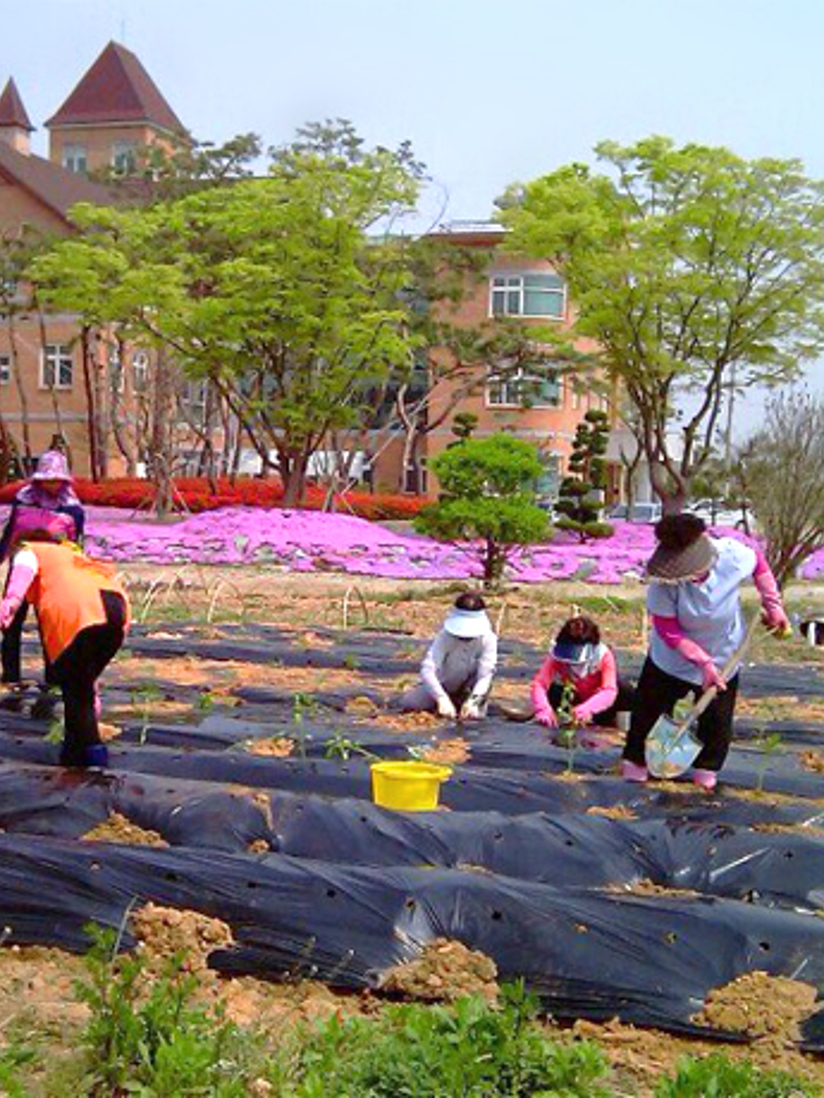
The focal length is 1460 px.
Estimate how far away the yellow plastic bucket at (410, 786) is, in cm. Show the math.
Edge pixels: (369, 774), (451, 774)
Actual size ≈ 27.7 cm
Size in pixels = 451 − 369 = 82 px
Depth = focal length × actual size ÷ size in pixels = 1460 × 27.7 ÷ 82 = 493.2 cm
